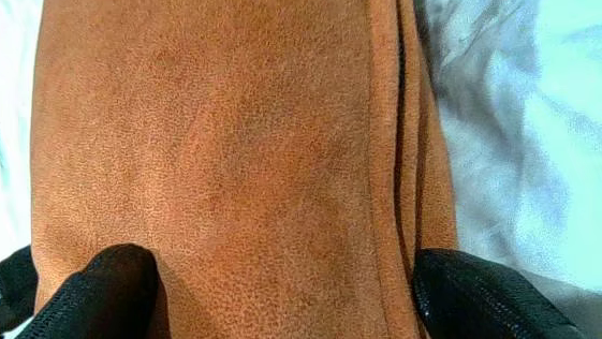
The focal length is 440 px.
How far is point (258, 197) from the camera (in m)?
0.092
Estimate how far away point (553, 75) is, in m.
0.110
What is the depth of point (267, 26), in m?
0.100
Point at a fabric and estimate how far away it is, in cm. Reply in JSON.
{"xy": [240, 129], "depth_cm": 9.8}
